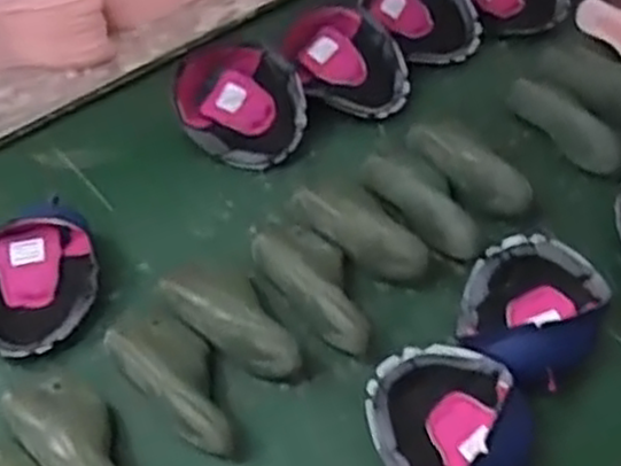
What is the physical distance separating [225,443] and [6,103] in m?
0.56

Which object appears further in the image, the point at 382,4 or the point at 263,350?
the point at 382,4

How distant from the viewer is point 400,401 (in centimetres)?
81.0

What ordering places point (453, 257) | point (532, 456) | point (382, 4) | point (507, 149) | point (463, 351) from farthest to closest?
point (382, 4) > point (507, 149) > point (453, 257) > point (463, 351) > point (532, 456)

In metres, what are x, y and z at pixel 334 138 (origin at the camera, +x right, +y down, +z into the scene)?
(0.032, -0.119, 1.053)

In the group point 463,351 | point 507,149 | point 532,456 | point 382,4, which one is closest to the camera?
point 532,456

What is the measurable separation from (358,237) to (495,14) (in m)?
0.45

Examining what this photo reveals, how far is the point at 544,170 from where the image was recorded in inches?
40.04

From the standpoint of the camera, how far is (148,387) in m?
0.82

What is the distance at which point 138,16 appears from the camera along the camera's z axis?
1148 mm

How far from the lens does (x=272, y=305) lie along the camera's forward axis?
901mm

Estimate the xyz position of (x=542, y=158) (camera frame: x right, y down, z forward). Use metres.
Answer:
(0.292, -0.094, 1.020)

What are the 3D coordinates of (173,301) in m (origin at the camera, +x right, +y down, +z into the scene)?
(-0.137, 0.070, 0.870)

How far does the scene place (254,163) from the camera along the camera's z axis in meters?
1.02

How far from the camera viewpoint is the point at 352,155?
40.47 inches

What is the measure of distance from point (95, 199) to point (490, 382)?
509 mm

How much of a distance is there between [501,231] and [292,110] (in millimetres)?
301

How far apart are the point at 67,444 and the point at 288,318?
24.7 cm

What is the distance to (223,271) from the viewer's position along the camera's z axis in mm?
918

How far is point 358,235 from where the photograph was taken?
2.969 ft

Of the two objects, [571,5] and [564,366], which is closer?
[564,366]

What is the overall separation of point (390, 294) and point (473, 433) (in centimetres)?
20.2

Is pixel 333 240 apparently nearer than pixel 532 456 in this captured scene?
No
